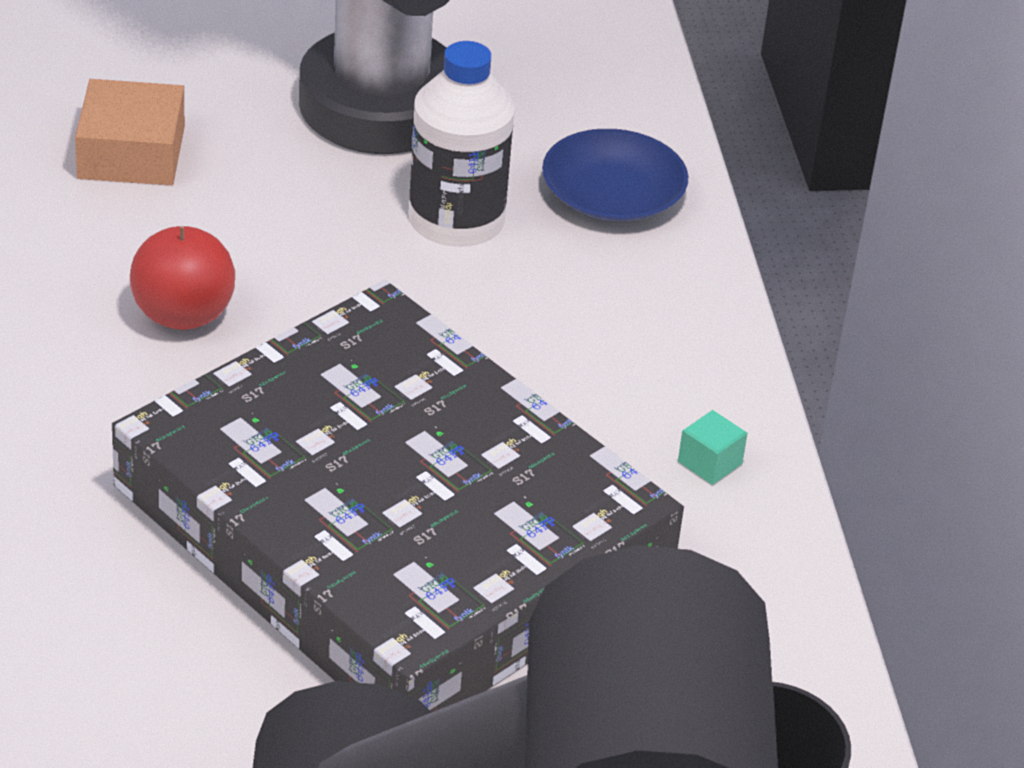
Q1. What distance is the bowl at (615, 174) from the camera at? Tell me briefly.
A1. That's 1.89 meters.

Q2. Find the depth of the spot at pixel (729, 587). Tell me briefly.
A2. It's roughly 1.12 meters from the lens.

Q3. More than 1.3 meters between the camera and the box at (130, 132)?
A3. yes

